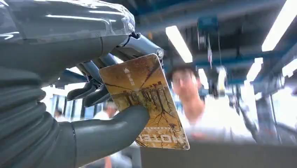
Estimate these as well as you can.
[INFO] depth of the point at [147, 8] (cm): 234
